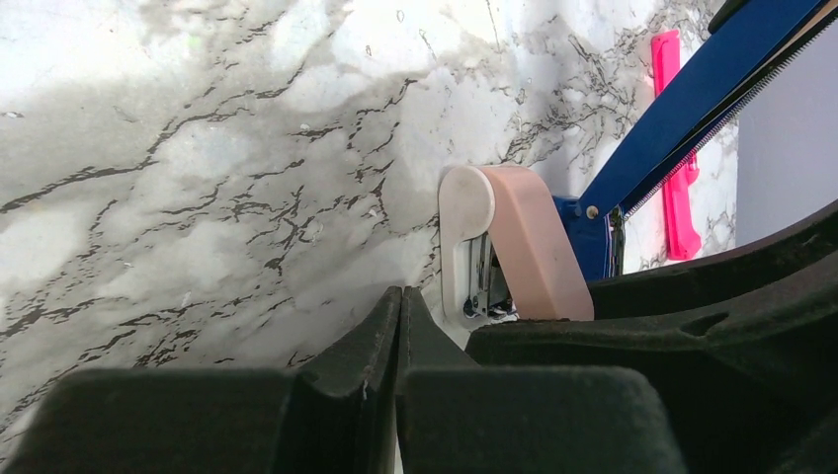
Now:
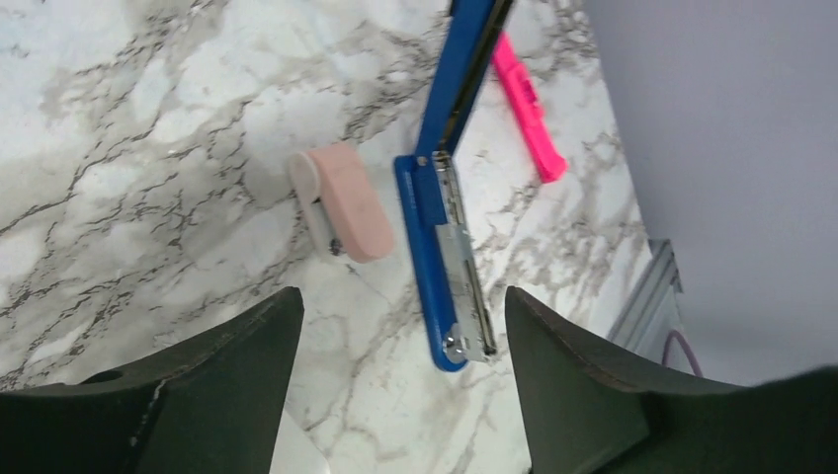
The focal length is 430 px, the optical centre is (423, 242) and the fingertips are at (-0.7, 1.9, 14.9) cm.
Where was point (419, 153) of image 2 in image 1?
[590, 201]
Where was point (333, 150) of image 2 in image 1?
[515, 172]
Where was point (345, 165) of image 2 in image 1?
[534, 194]
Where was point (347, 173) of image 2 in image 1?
[537, 205]
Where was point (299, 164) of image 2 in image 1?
[465, 182]
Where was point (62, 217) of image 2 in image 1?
[127, 194]
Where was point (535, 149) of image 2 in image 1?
[674, 218]
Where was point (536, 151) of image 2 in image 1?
[674, 221]
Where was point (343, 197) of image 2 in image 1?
[532, 236]
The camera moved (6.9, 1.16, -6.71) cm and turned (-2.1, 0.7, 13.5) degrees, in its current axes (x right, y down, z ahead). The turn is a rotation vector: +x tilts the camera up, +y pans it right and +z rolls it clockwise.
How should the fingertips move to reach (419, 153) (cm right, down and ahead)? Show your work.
In image 1: (590, 201)
Lens distortion: small
Without the rotation = (590, 201) rotated by (2.1, -0.7, -13.5) degrees = (569, 148)
Parallax in x = 569 - 419 = 150 px
Pixels from centre = 569 - 423 = 146 px
Depth = (focal length * move right - pixels from centre * move ahead) / parallax = (430 * 6.9 - 146 * (-6.71)) / 150 = (2967 - (-979.66)) / 150 = 3946.66 / 150 = 26.3 cm
Right of the camera = (x - centre x) * depth / focal length = (419 - 423) * 26.3 / 430 = -0.2 cm
Down from the camera = (y - centre y) * depth / focal length = (153 - 242) * 26.3 / 430 = -5.4 cm
From the fingertips = (right, down, depth) - fingertips = (-0.2, -5.4, 26.3) - (-0.7, 1.9, 14.9) = (0.5, -7.3, 11.4) cm
Would closing now pinch that exact spot? no
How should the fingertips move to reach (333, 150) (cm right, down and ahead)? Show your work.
In image 1: (515, 172)
Lens distortion: small
Without the rotation = (515, 172) rotated by (2.1, -0.7, -13.5) degrees = (489, 137)
Parallax in x = 489 - 333 = 156 px
Pixels from centre = 489 - 423 = 66 px
Depth = (focal length * move right - pixels from centre * move ahead) / parallax = (430 * 6.9 - 66 * (-6.71)) / 156 = (2967 - (-442.86)) / 156 = 3409.86 / 156 = 21.9 cm
Right of the camera = (x - centre x) * depth / focal length = (333 - 423) * 21.9 / 430 = -4.6 cm
Down from the camera = (y - centre y) * depth / focal length = (150 - 242) * 21.9 / 430 = -4.7 cm
From the fingertips = (right, down, depth) - fingertips = (-4.6, -4.7, 21.9) - (-0.7, 1.9, 14.9) = (-3.9, -6.6, 7.0) cm
Would closing now pinch that exact spot? no
